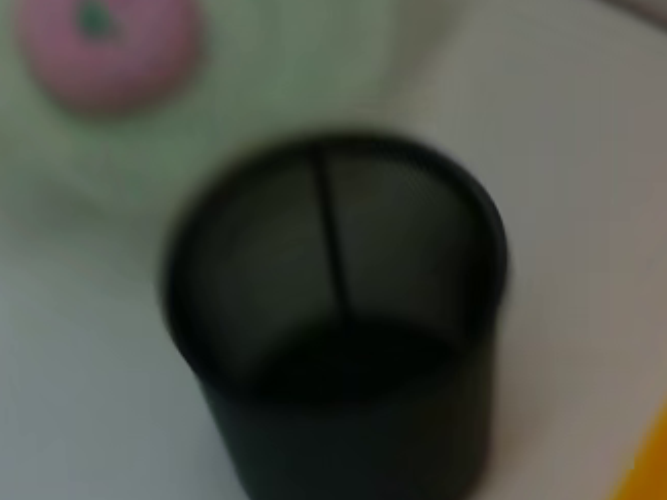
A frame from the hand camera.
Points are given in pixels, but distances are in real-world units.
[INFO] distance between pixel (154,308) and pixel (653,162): 17.2cm
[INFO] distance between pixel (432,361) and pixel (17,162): 16.5cm
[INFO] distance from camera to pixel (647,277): 39.8cm
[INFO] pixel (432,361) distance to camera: 37.7cm
